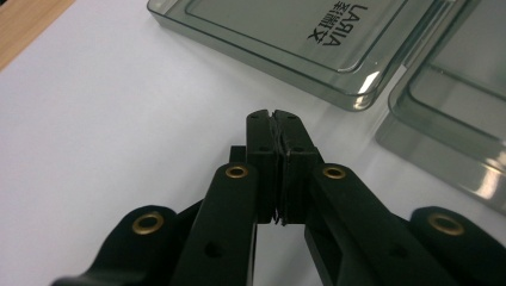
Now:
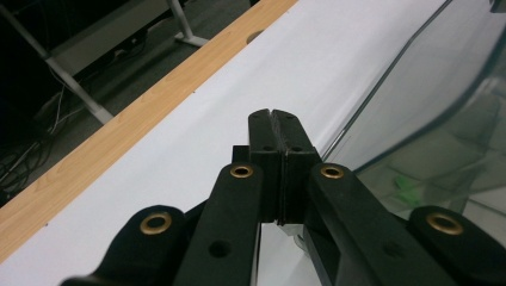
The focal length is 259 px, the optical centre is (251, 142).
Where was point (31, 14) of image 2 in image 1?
out of view
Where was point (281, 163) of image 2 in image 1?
on the gripper
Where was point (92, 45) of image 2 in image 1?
out of view
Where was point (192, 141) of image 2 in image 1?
out of view
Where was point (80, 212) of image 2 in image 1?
[11, 91]
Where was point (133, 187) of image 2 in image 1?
[90, 53]
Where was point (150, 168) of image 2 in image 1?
[115, 25]
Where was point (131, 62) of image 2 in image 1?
out of view
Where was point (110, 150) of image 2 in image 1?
[52, 10]
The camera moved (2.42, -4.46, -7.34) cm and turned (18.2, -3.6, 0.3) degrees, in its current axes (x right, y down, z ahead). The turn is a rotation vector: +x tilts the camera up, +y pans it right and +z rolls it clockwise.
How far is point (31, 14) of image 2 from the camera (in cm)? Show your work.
Match in image 1: out of view, so can't triangulate
Depth by eye ≈ 113.9 cm
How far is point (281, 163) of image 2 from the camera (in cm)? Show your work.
Match in image 1: it moves with the camera, so can't triangulate
Depth by eye ≈ 8.7 cm
